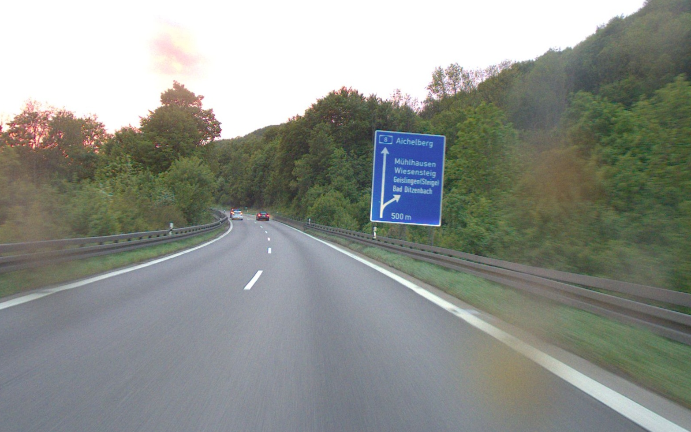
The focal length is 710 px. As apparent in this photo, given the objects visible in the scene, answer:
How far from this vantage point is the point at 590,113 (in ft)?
191

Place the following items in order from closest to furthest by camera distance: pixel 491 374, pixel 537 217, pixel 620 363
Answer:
pixel 491 374 < pixel 620 363 < pixel 537 217

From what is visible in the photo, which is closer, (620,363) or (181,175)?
(620,363)

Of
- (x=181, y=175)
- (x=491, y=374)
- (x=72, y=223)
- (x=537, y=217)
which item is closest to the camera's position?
(x=491, y=374)

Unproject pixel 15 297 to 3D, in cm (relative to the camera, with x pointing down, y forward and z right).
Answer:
(149, 1358, -638)

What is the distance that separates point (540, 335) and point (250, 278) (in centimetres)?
1041

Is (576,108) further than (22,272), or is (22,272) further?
(576,108)

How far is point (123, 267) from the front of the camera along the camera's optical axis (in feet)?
73.3

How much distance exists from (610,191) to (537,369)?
106ft

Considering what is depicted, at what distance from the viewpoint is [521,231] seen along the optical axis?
3216 cm

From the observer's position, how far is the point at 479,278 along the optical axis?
16.1 meters

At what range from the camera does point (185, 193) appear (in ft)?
192

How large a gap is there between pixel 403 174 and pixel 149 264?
2401cm

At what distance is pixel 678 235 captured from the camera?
19986 mm

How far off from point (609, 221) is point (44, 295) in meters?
25.2

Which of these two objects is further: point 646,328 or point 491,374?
point 646,328

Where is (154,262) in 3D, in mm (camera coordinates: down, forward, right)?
(1579, 25263, -6847)

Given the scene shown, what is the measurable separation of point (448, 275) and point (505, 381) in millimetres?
10708

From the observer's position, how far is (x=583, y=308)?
35.9ft

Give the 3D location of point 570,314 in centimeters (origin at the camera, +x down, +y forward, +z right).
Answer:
(130, 995, 312)

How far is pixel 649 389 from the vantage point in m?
6.90

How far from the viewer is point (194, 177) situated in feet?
225

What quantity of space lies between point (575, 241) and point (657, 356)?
76.9ft
